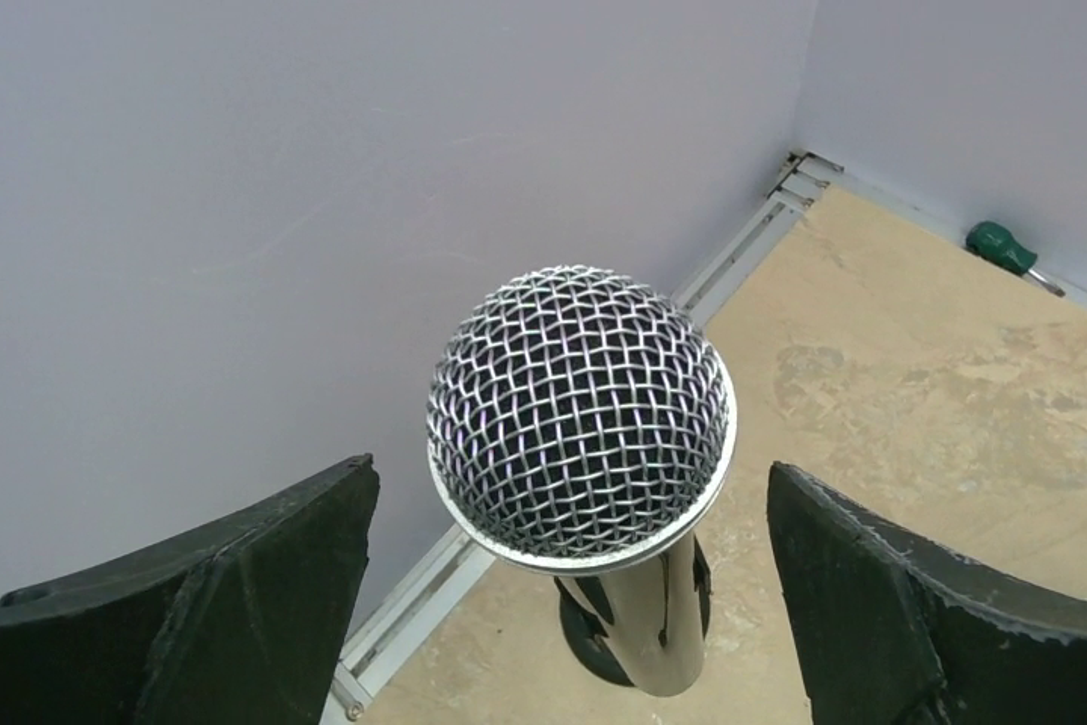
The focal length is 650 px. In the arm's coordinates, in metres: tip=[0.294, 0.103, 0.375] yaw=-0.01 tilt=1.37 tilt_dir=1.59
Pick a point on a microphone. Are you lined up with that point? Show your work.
Microphone: at (581, 396)
Where the gripper would land if lowered vertically: (572, 474)
Offset right in the picture ≈ 0.009 m
Offset up in the picture ≈ -0.011 m, ignoring height (the point only appears above the landing spot because of the viewpoint)
Picture right, in the arm's axes = (cos(yaw), sin(yaw)) = (cos(-0.01), sin(-0.01)) = (1.000, -0.010)
Picture up, in the arm's axes = (-sin(yaw), cos(yaw)) = (0.010, 1.000)
Move = offset right · picture right + offset up · picture up = 0.009 · (1.000, -0.010) + (-0.011) · (0.010, 1.000) = (0.009, -0.011) m
Goal = tip + move = (0.294, 0.103) + (0.009, -0.011) = (0.303, 0.092) m
Length of the move = √(0.009² + (-0.011)²) = 0.014 m
Lined up (within 0.02 m)? 0.014 < 0.02, so yes
